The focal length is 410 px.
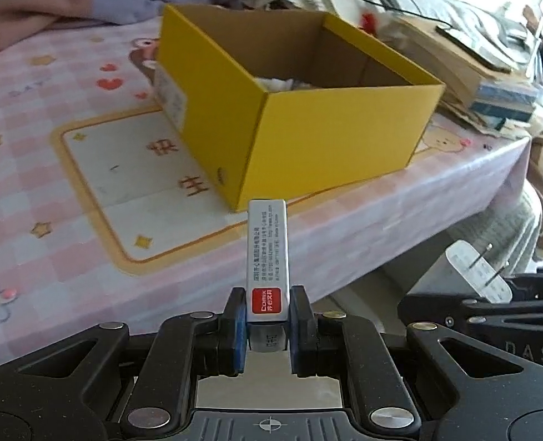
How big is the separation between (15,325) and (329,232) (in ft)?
0.907

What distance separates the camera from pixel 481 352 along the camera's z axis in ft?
0.255

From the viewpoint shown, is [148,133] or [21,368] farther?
[148,133]

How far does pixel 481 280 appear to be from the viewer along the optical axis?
7.29 inches

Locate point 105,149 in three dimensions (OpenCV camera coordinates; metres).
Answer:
(-0.162, -0.068, 0.377)

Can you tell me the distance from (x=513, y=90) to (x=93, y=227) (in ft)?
2.193

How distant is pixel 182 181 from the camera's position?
1.212 feet

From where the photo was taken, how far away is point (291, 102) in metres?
0.296

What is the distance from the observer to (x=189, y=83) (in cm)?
37.6

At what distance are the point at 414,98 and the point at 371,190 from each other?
107 millimetres

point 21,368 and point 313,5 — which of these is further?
point 313,5

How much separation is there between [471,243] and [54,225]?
0.909m

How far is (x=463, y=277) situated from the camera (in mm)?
184

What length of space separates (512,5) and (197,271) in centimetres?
284.9

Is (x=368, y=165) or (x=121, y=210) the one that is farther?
(x=368, y=165)

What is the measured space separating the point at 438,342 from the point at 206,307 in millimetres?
262

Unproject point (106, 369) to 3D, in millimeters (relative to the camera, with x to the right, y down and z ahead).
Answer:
(-33, 30, 76)

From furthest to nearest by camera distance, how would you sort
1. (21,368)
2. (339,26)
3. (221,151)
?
(339,26)
(221,151)
(21,368)

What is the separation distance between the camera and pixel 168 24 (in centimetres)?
39.0

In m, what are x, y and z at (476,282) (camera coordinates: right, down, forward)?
(0.099, 0.031, 0.183)

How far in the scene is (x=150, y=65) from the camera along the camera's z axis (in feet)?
1.729

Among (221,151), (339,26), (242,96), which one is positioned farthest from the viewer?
(339,26)

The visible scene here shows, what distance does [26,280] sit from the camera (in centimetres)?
25.5
